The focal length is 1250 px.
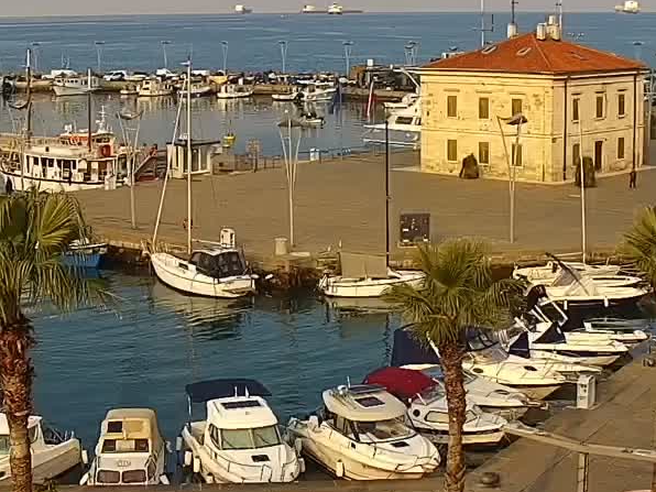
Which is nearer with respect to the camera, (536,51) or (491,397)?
(491,397)

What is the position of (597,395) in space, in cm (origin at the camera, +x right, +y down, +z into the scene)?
(675, 376, 3258)

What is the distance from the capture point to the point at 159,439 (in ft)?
96.4

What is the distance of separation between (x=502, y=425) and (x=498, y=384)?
4227 millimetres

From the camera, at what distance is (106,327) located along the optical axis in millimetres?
47347

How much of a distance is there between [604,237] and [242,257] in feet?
50.4

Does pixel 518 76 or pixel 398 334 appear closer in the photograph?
pixel 398 334

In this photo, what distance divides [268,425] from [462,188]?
4135 cm

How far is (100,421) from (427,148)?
42.2m

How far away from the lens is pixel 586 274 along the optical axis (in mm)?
47290

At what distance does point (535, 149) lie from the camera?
7010 centimetres

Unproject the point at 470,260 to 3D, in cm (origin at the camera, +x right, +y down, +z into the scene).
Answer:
(206, 20, 1851)

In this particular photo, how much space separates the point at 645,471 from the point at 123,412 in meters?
11.9

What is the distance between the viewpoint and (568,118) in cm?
6995

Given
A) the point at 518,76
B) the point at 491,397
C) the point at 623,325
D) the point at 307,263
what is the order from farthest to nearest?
1. the point at 518,76
2. the point at 307,263
3. the point at 623,325
4. the point at 491,397

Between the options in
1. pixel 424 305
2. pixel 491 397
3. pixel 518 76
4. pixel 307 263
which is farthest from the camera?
pixel 518 76

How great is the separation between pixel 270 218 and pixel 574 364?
1025 inches

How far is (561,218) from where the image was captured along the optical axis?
59.5 meters

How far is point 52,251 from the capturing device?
16508 mm

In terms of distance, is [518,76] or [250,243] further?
[518,76]

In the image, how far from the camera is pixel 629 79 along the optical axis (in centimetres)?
7414

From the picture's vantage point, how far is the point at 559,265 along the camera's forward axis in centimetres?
4735

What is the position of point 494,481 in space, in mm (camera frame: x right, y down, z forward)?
(3261, 4638, 25342)
